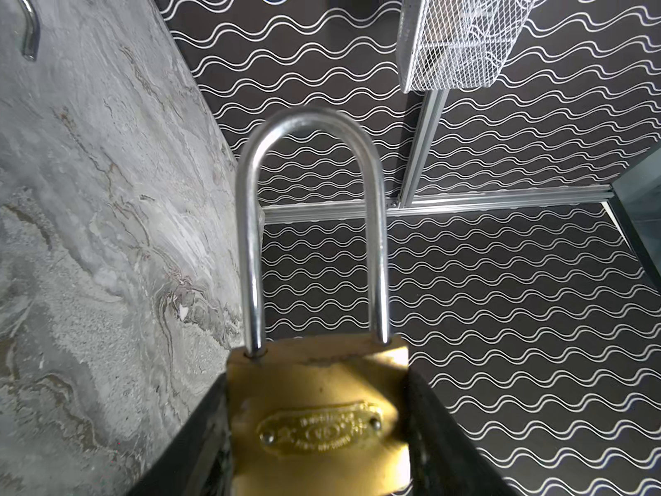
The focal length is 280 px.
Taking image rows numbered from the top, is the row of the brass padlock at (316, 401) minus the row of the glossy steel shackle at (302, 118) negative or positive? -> Positive.
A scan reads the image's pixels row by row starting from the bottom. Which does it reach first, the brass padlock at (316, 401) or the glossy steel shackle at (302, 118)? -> The brass padlock.
